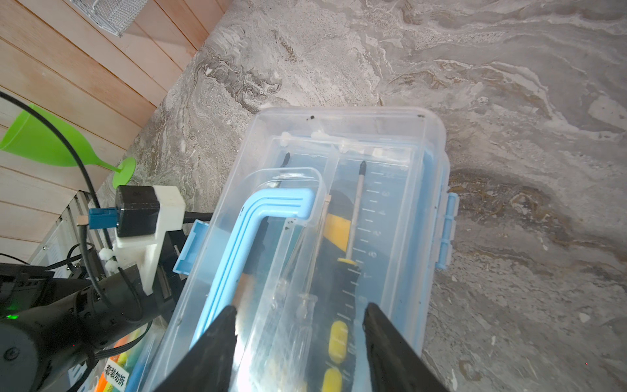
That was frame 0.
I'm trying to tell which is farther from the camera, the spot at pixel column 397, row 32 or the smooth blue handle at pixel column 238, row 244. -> The spot at pixel column 397, row 32
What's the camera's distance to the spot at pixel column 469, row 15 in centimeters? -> About 27.1 centimeters
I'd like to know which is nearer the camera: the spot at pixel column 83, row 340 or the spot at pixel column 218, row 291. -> The spot at pixel column 218, row 291
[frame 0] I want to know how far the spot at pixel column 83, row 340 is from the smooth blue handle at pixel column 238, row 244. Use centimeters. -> About 16.6 centimeters
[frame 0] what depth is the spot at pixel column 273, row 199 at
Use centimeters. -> About 16.0 centimeters
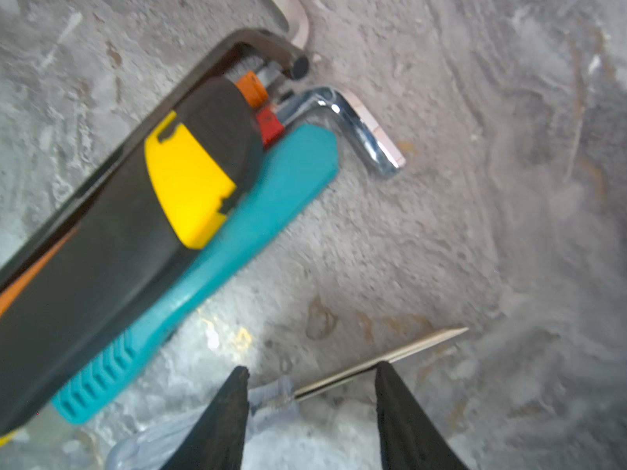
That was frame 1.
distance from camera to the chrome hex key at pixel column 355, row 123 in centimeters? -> About 10.0 centimeters
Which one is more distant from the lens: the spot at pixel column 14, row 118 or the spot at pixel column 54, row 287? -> The spot at pixel column 14, row 118
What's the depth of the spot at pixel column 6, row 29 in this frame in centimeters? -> About 11.3 centimeters
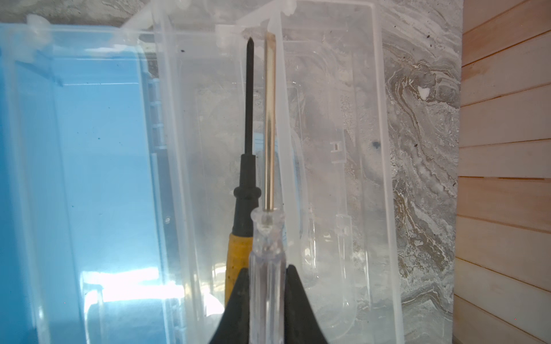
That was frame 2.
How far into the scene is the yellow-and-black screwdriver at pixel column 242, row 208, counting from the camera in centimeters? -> About 10.5 centimeters
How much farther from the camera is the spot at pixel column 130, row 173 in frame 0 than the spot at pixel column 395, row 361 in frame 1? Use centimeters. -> 36.7 centimeters
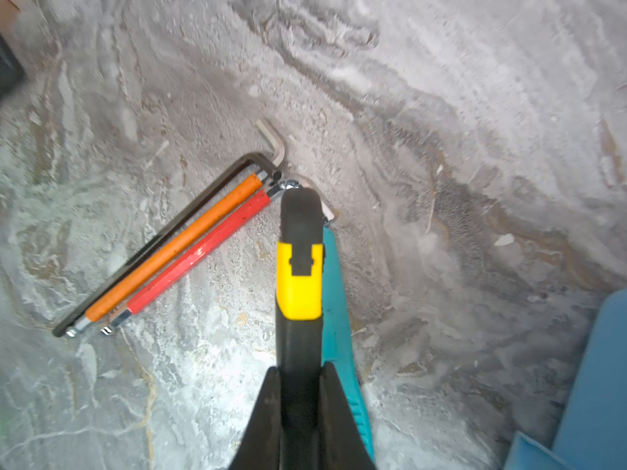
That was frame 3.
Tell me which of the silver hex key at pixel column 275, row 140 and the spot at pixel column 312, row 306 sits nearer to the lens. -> The spot at pixel column 312, row 306
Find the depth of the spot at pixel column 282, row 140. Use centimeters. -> About 21.0 centimeters
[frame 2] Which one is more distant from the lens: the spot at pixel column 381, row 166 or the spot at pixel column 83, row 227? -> The spot at pixel column 381, row 166
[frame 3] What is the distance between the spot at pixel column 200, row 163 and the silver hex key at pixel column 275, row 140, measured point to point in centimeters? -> About 6.5 centimeters
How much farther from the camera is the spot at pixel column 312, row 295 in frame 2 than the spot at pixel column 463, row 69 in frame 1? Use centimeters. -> 13.7 centimeters
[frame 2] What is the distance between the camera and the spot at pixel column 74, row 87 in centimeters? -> About 18.9 centimeters
